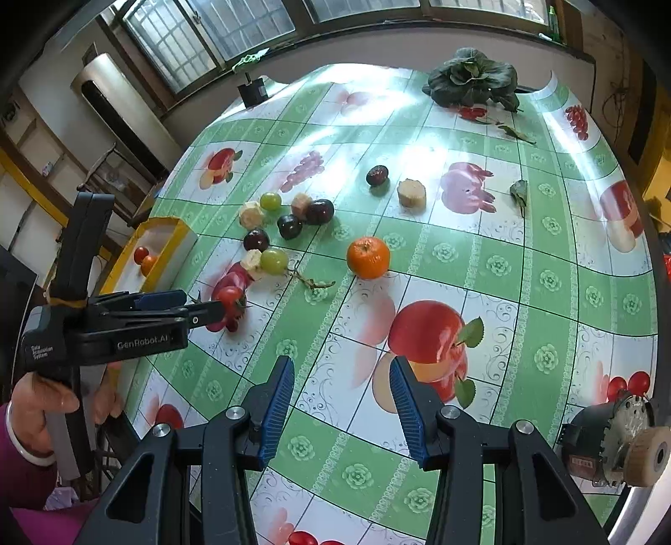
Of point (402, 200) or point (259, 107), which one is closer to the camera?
point (402, 200)

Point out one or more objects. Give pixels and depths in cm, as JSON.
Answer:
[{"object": "mandarin", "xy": [368, 257], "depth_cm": 20.0}]

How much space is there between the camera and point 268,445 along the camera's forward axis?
2.77 inches

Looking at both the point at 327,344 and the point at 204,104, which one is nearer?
the point at 327,344

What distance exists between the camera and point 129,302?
0.180 meters

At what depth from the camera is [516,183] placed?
21.8cm

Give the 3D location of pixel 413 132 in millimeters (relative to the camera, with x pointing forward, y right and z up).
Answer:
(304, 108, 236)

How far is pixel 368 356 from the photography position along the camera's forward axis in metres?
0.194

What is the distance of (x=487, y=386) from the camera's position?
15.5 centimetres

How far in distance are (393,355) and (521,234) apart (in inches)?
6.58

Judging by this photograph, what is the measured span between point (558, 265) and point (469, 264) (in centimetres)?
9.3

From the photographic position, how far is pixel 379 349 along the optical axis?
19.4 centimetres

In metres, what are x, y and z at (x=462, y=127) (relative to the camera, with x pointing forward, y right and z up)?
(0.284, 0.182, 0.247)

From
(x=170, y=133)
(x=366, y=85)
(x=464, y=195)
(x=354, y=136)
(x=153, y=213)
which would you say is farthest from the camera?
(x=170, y=133)

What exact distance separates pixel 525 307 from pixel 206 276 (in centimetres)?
34.1

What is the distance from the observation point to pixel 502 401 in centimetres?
14.6

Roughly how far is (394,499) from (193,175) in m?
0.562

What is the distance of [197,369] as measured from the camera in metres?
0.237
